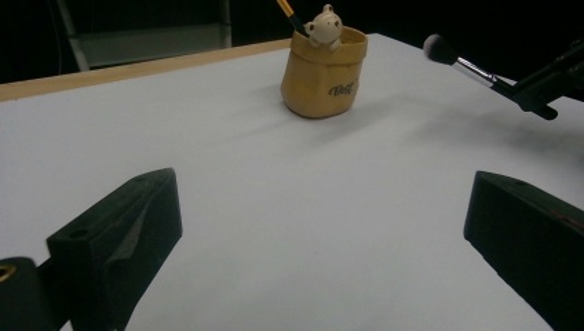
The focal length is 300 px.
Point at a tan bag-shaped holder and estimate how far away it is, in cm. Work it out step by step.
Pixel: (318, 86)
Endpoints: (287, 63), (358, 79)
Span in the image = sqrt((358 - 287)^2 + (79 - 63)^2) = 73 px
Real span ≈ 7.5 cm
Depth = focal length * real span / span in the image = 300 * 7.5 / 73 = 30.8 cm
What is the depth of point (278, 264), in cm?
18.0
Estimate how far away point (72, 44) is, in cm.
130.2
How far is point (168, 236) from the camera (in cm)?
8.2
